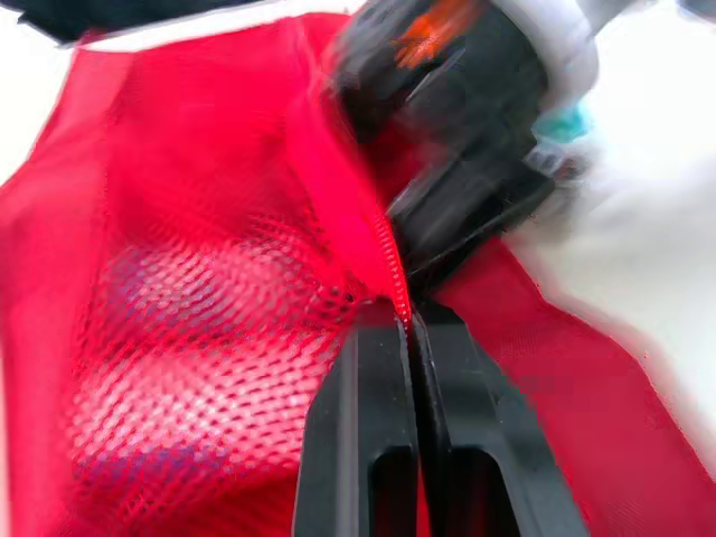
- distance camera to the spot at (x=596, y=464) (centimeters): 11
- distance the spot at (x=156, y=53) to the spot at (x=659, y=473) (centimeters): 28
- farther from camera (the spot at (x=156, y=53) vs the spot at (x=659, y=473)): spot at (x=156, y=53)
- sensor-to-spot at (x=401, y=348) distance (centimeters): 7
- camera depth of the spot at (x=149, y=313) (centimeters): 12
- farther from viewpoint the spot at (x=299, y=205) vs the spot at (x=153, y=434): spot at (x=299, y=205)
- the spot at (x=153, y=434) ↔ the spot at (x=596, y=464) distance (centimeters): 11
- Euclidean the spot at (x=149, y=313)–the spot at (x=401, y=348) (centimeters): 8
